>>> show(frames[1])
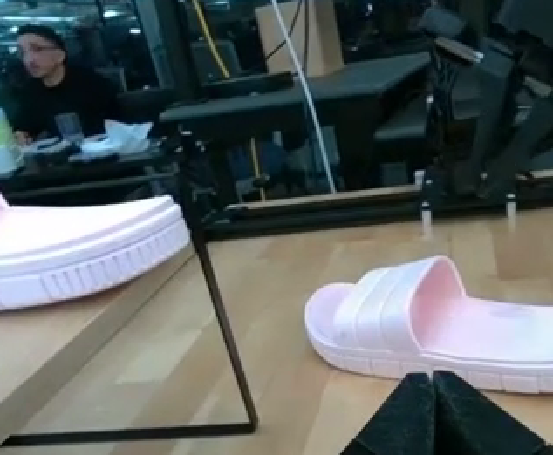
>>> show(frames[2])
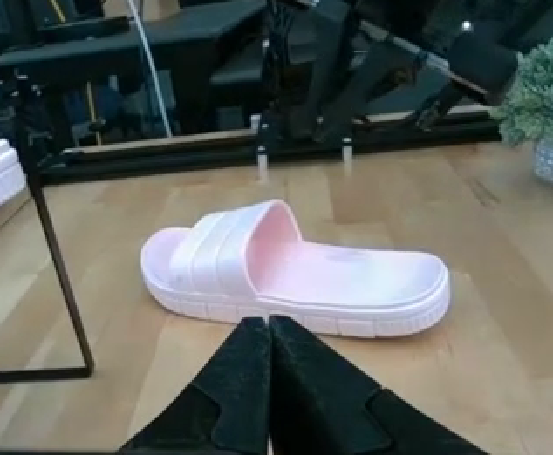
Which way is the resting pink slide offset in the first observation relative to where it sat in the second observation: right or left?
right

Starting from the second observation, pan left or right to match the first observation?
left

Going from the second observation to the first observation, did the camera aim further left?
yes

